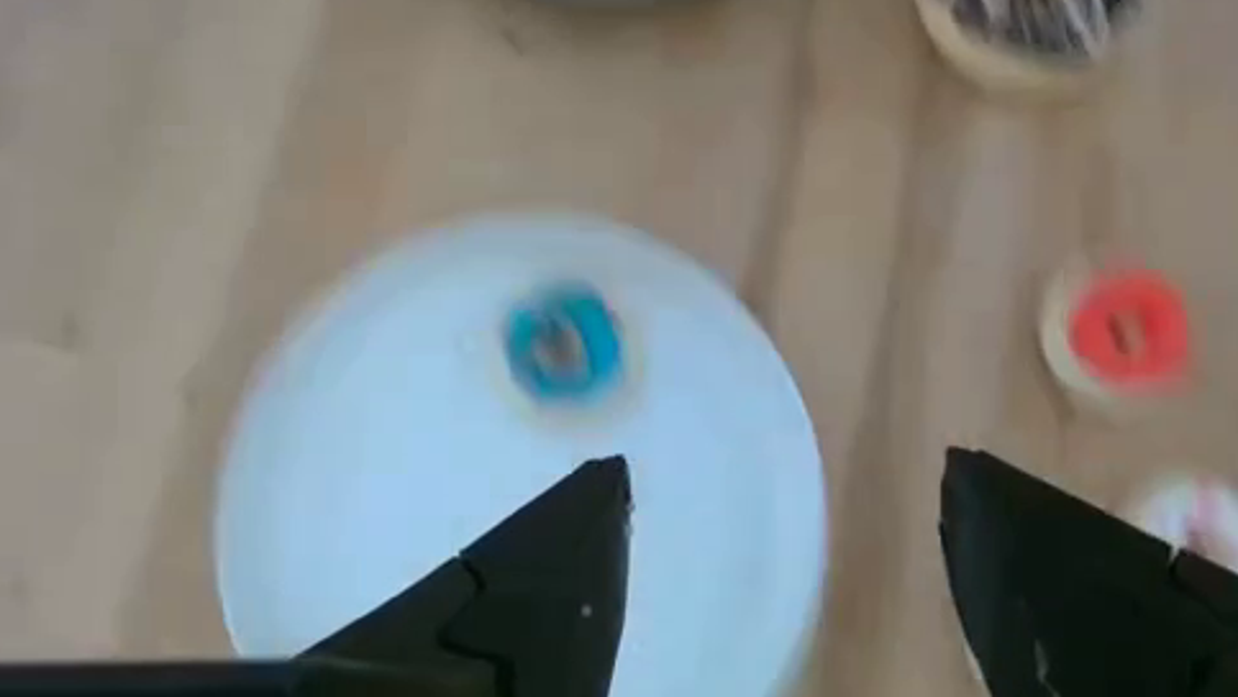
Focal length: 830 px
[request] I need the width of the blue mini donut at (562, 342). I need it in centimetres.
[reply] 4 cm
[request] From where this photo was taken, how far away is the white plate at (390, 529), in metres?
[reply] 0.28 m
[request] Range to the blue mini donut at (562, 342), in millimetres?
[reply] 282 mm
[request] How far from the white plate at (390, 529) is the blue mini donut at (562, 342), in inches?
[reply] 3 in
